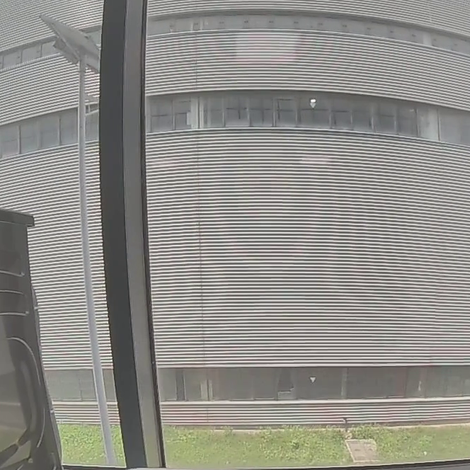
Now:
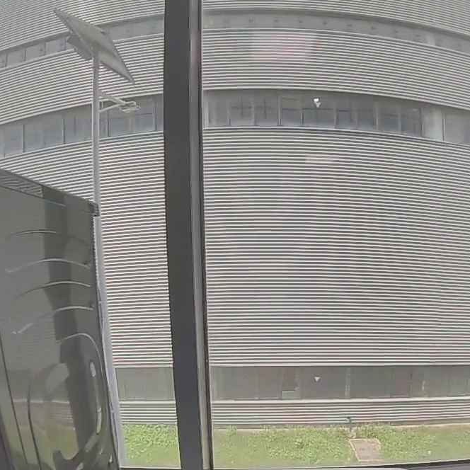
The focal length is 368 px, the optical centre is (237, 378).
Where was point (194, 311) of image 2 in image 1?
[131, 314]
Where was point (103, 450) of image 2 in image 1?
[40, 447]
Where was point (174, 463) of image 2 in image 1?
[128, 462]
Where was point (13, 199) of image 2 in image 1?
out of view
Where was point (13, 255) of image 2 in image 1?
out of view
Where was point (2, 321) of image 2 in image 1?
out of view
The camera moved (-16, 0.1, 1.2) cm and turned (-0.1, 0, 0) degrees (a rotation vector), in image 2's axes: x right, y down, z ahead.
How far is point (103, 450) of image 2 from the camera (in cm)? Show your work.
Same point in image 1: (40, 447)
Lens distortion: too large to triangulate
Estimated depth ≈ 74.9 cm
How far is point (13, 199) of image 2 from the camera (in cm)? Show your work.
Same point in image 1: out of view, so can't triangulate
Estimated depth ≈ 41.2 cm
